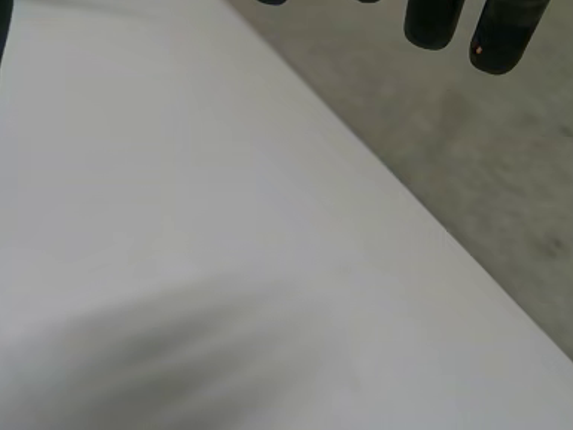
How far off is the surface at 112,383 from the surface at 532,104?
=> 53.2 centimeters
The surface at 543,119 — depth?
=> 63.0 centimeters
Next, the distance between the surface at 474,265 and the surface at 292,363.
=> 37.3 centimeters
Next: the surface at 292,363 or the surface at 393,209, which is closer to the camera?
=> The surface at 292,363
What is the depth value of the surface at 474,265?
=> 67.4 centimeters
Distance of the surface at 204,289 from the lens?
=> 36.6 centimeters
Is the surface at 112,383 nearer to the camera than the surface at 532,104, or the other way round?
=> The surface at 112,383
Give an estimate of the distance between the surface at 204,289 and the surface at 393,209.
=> 33.4 centimeters
